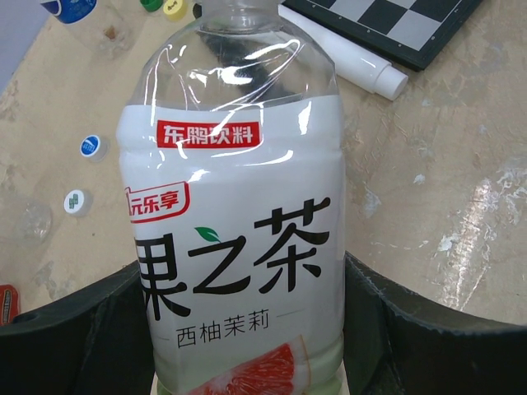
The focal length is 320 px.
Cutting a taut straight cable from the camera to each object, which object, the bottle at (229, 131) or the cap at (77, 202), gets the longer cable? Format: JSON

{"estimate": "the cap"}

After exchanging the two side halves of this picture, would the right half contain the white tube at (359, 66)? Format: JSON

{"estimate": "no"}

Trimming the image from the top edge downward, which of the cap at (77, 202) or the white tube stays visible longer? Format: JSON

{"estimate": "the cap"}

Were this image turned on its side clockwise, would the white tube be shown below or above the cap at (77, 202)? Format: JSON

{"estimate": "below"}

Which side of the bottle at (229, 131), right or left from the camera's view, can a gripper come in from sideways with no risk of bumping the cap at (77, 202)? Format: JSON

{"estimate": "right"}

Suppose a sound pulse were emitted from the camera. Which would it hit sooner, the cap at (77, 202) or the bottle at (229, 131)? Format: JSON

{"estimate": "the bottle"}

